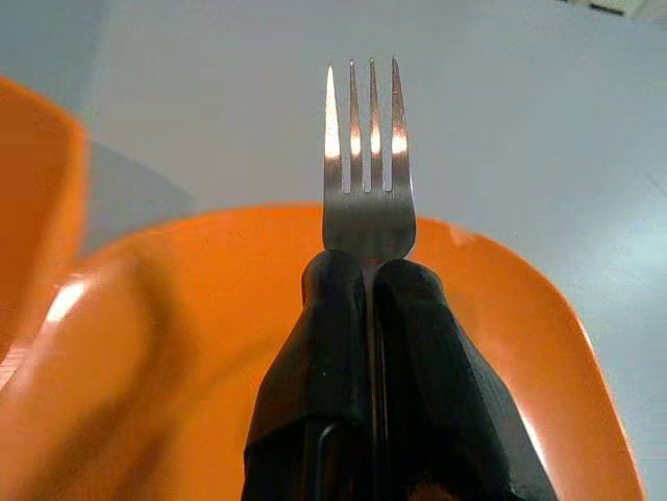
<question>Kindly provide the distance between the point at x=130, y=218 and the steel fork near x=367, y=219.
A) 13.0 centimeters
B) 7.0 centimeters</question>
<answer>A) 13.0 centimeters</answer>
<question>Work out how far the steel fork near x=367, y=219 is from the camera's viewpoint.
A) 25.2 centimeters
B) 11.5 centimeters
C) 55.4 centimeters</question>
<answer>B) 11.5 centimeters</answer>
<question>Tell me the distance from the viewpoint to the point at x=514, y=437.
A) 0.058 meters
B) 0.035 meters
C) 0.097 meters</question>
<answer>A) 0.058 meters</answer>
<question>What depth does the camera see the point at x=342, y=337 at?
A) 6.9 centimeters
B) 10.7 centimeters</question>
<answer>A) 6.9 centimeters</answer>
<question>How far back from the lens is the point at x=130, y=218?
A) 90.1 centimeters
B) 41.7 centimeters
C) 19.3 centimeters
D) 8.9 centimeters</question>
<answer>C) 19.3 centimeters</answer>
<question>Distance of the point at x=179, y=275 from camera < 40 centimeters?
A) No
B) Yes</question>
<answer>B) Yes</answer>
